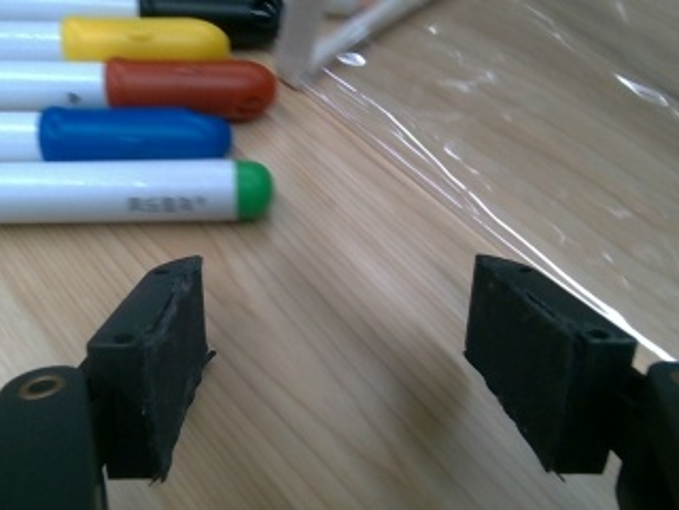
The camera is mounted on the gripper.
Relative to the camera, the pouch wall at <593, 137> sits at a depth of 16.1 cm.
In camera coordinates, the blue-capped marker at <130, 134> has a depth of 11.5 cm.
Of the green marker at <62, 192> and the spot at pixel <571, 234>, the one sitting further away is the spot at pixel <571, 234>.
Relative to the camera, the spot at pixel <478, 232> sits at a depth of 13.4 cm.
In the real scene, the blue-capped marker at <130, 134> and the spot at pixel <457, 122> are separated by 10.1 cm, point to point.
